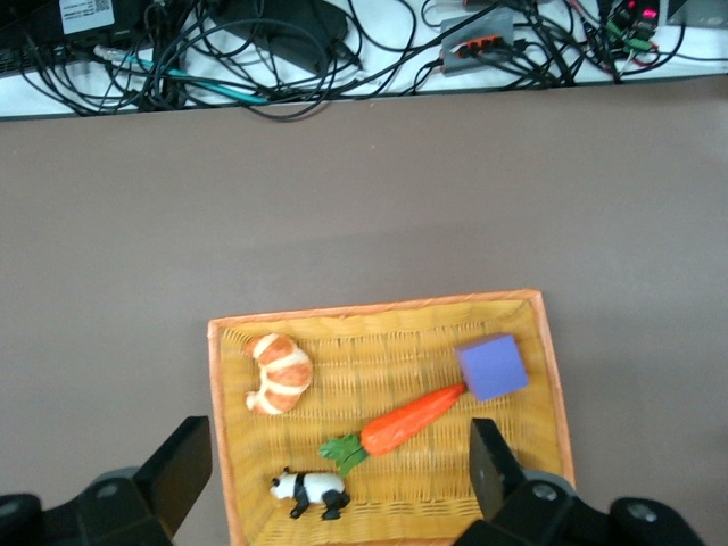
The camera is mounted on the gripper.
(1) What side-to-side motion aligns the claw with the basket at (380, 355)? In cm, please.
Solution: Probably 2.6 cm to the right.
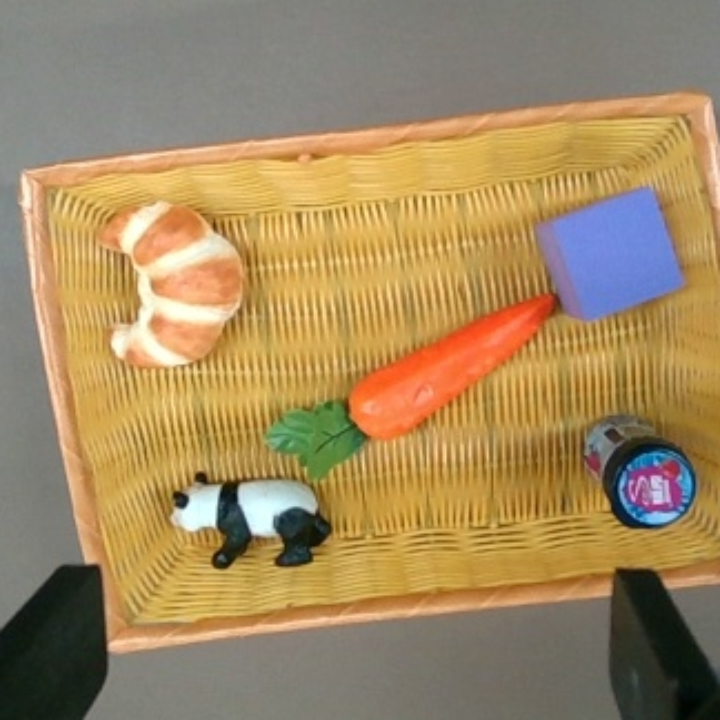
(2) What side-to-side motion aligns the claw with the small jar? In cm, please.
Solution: Probably 13.5 cm to the right.
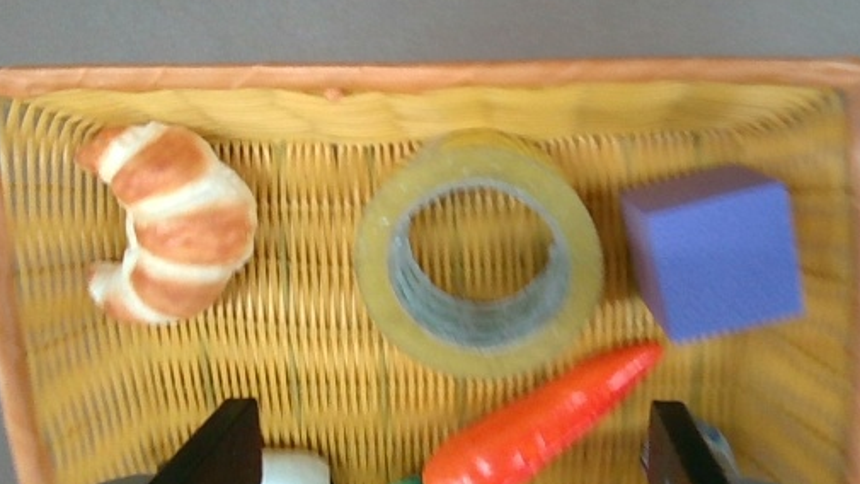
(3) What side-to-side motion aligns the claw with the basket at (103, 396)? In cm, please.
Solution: Probably 19.4 cm to the left.
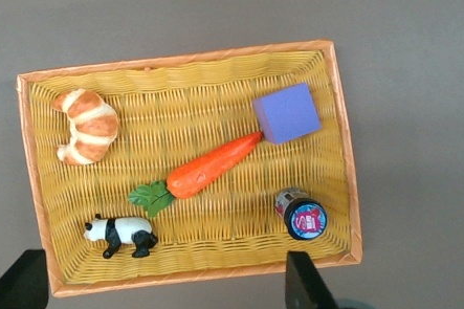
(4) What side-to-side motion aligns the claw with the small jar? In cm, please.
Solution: Probably 14.2 cm to the right.
